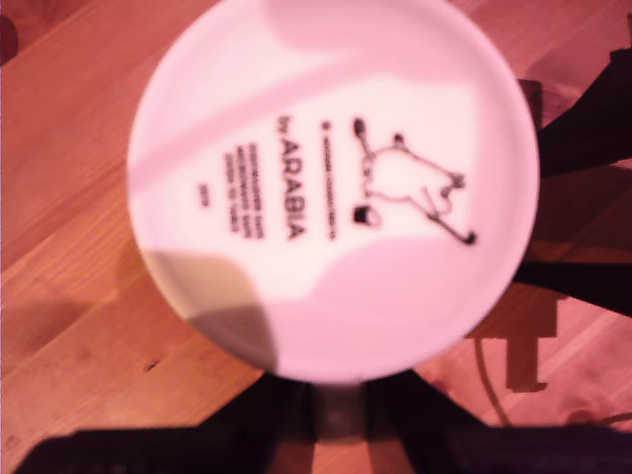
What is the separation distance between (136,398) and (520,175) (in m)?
0.244

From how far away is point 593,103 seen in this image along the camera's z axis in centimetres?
18.8

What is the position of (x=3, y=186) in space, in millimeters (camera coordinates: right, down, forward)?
(-183, -34, 253)

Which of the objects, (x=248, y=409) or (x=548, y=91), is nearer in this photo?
(x=248, y=409)

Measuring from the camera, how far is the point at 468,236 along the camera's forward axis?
0.081m

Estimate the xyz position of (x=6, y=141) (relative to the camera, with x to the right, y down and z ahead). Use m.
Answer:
(-0.182, -0.060, 0.254)

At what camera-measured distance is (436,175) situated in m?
0.081

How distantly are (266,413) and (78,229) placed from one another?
21.8 cm

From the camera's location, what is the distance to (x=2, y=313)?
0.251 m

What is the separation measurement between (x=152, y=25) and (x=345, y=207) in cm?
24.0

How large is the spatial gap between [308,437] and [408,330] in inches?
1.72

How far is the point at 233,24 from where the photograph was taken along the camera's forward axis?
7.9 cm

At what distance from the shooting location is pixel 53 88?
25.7 centimetres

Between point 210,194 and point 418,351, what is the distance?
46 millimetres

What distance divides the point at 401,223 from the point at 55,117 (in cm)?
25.3

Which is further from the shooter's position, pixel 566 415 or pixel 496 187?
pixel 566 415

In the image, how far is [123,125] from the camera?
0.258 metres

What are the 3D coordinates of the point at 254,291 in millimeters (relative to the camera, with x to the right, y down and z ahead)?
(-13, 8, 80)

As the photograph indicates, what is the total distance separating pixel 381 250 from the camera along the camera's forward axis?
0.265ft

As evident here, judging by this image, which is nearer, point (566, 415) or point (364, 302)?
point (364, 302)

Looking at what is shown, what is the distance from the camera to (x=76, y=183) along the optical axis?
25.5 centimetres
